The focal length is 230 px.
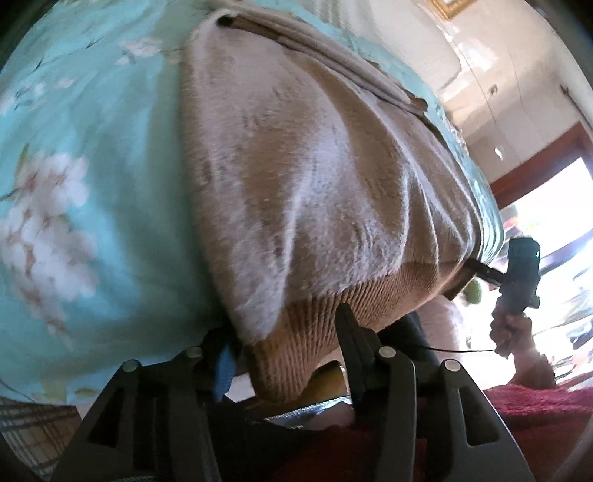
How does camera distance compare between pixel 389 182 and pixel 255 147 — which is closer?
pixel 255 147

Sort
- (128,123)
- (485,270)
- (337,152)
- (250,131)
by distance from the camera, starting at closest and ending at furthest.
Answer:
1. (128,123)
2. (250,131)
3. (337,152)
4. (485,270)

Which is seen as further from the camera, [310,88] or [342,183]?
[310,88]

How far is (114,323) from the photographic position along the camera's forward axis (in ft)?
0.234

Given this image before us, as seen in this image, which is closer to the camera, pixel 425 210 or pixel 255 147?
pixel 255 147

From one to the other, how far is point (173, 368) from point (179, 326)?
0.029m

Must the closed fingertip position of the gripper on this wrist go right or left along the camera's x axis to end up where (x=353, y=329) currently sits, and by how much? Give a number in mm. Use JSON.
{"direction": "right", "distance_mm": 26}

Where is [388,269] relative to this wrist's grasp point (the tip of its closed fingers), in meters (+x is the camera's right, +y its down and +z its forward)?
(0.064, -0.021, 0.012)

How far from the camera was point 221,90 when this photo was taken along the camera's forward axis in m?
0.123

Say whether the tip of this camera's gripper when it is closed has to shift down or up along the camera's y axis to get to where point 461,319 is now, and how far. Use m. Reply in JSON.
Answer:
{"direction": "down", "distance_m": 0.355}

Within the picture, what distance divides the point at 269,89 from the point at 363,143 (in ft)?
0.291

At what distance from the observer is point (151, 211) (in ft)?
0.282

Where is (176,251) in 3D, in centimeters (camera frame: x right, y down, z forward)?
(-5.1, 0.1, 9.0)

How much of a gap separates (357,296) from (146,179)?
130mm

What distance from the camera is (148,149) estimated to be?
0.291 ft

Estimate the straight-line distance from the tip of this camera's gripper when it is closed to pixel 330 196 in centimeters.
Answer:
7.0

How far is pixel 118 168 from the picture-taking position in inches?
3.08

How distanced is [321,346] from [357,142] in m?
0.155

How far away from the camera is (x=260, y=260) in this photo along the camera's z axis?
10.1cm

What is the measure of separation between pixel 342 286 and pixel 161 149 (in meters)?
0.121

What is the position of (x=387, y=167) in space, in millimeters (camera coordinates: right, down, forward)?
(77, -66, 166)

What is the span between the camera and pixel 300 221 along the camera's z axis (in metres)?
0.118

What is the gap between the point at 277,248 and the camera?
10.7cm

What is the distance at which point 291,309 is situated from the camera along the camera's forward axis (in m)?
0.112

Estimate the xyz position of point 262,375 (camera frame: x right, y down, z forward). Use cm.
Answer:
(-1.5, 6.2, 10.0)

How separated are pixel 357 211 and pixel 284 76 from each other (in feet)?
0.461

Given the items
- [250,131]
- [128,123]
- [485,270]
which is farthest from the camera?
[485,270]
